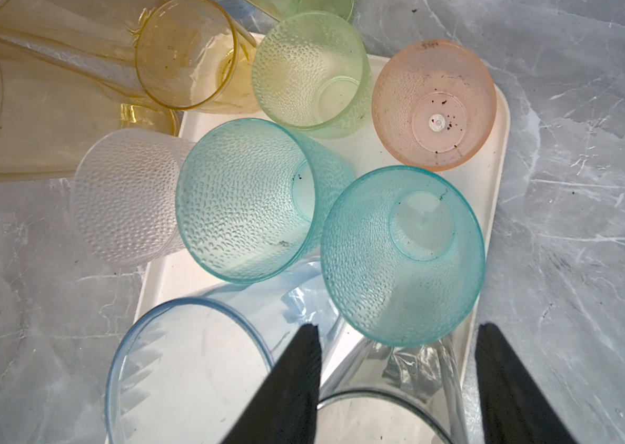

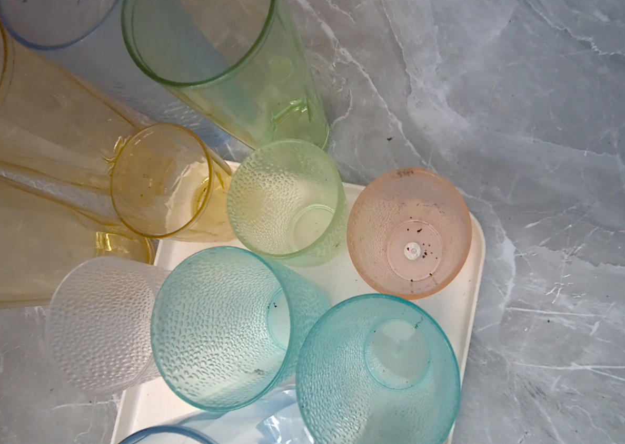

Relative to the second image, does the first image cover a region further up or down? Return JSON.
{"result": "down"}

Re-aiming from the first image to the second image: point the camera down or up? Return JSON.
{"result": "up"}

